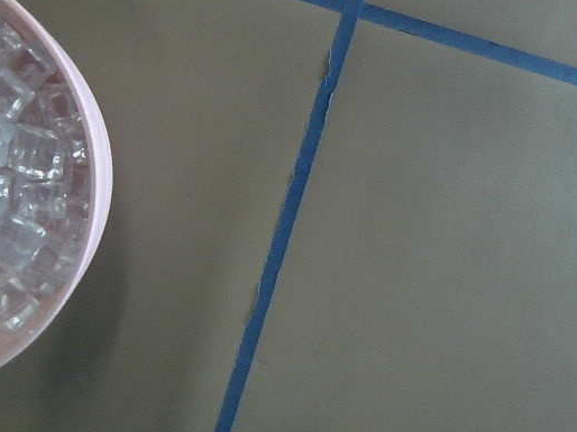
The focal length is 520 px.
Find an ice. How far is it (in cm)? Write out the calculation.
Location: (37, 155)
Edge pixels: (32, 177), (43, 129)
Apparent span = √((43 − 32)² + (177 − 129)²) = 49 px
Actual span ≈ 2.5 cm
Depth = focal length × actual span ÷ apparent span = 520 × 2.5 ÷ 49 = 26.5 cm
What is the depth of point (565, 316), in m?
0.326
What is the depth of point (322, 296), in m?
0.324
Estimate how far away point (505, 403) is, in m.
0.328
